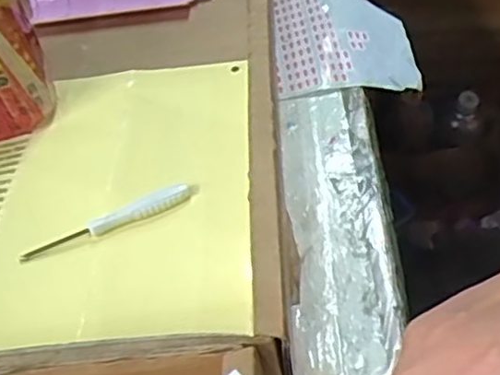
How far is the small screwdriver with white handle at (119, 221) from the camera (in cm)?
32.7
